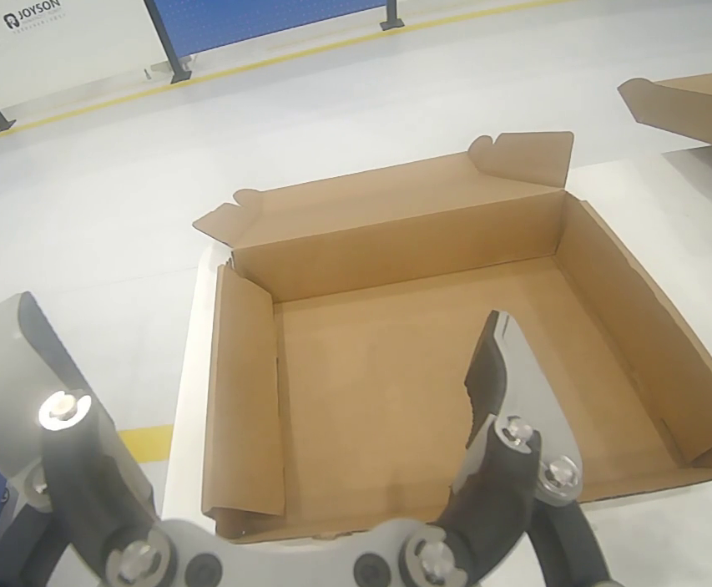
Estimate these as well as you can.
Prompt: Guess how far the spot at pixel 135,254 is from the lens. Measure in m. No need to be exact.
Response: 1.6 metres

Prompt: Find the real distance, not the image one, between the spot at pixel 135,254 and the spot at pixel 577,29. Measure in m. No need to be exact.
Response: 2.6 metres

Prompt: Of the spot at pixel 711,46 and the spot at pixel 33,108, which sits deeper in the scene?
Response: The spot at pixel 33,108

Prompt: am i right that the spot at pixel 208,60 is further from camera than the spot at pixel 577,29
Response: Yes

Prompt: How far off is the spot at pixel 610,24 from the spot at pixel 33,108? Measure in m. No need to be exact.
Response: 3.7 metres

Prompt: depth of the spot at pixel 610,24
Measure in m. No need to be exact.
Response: 2.3 metres

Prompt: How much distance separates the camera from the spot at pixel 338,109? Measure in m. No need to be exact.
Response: 2.0 metres

